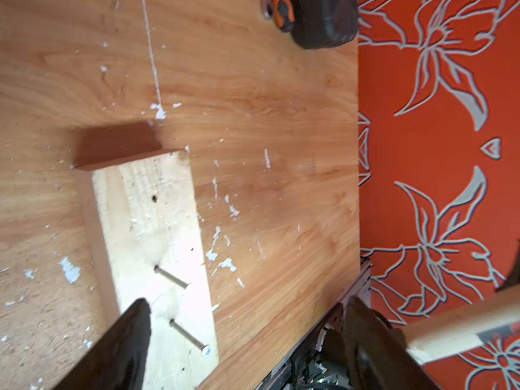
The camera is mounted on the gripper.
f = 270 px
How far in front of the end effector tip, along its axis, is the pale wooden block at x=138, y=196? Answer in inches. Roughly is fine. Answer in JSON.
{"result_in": 4}
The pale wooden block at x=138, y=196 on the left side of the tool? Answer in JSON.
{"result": true}
